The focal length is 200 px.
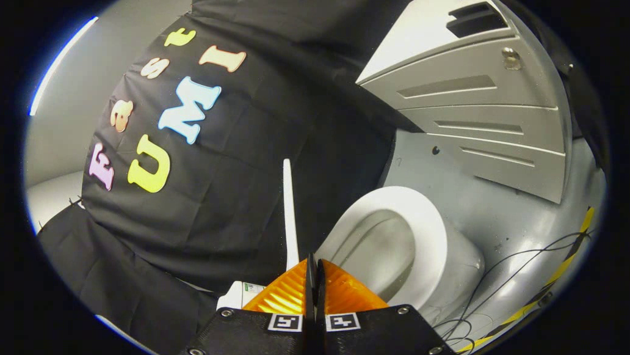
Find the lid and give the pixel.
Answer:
[287, 205]

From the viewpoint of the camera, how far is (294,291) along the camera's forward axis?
9.8 centimetres

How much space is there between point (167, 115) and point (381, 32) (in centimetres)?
119.7

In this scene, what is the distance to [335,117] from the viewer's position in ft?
3.644

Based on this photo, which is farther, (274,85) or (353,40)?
(274,85)

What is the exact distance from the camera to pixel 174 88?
837mm

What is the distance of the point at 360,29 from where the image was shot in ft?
2.159

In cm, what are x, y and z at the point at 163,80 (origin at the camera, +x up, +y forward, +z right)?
(66.5, 80.5, -91.4)

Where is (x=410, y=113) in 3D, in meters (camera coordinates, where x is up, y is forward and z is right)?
(0.177, 0.421, 0.230)

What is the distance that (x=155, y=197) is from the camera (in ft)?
2.760

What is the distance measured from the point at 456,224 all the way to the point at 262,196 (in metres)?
0.921

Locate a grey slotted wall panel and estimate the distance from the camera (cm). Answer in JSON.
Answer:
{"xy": [466, 101], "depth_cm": 23.4}

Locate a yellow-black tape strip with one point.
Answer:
[561,271]

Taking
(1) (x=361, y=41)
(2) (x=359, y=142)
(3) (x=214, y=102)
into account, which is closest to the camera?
(1) (x=361, y=41)

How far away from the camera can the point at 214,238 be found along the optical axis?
0.949m

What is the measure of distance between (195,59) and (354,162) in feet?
4.065

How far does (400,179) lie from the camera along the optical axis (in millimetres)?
1038

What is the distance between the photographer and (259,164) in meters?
1.010

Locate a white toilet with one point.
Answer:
(453, 266)

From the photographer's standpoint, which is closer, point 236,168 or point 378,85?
point 378,85

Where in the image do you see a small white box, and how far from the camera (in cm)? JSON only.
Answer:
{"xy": [237, 296], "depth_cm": 46.5}
